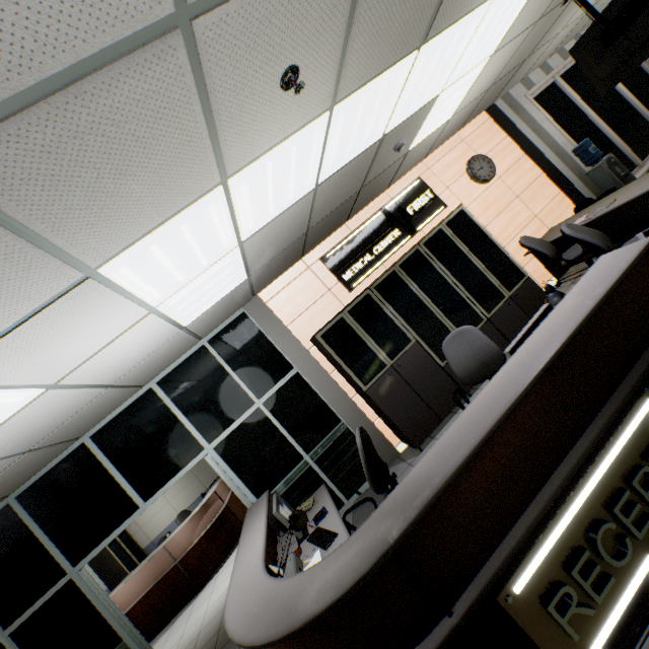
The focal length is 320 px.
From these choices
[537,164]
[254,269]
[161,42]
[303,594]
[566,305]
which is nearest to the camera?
[161,42]

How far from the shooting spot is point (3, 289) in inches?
62.3

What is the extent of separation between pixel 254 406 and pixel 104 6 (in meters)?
4.39

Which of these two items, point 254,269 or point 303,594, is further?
point 254,269

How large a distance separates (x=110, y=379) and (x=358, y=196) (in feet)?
13.0

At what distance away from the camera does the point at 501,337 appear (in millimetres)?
4977

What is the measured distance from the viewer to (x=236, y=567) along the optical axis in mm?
2539

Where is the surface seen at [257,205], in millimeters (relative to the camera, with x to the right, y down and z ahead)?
(-573, -1012, 2756)

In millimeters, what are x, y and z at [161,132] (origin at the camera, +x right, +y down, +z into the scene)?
(-763, -901, 1521)

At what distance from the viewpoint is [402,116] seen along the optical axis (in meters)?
3.51

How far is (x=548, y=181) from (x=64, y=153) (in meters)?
7.71

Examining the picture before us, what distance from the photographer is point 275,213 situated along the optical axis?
315cm

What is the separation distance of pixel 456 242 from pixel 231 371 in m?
4.04

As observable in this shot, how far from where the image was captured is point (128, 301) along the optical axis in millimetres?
2494

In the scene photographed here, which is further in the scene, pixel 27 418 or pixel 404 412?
pixel 404 412

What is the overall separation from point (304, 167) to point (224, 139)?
1105mm

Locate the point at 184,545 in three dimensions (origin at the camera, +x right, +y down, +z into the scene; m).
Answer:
(-2.89, 4.53, 6.67)

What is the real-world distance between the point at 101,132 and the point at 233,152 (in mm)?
814

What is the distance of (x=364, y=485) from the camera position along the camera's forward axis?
190 inches

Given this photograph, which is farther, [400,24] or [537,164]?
[537,164]

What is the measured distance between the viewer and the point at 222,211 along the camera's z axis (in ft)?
8.01

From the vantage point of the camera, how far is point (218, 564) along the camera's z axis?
22.2 ft

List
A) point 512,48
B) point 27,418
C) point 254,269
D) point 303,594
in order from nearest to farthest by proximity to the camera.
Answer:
point 303,594 < point 27,418 < point 254,269 < point 512,48
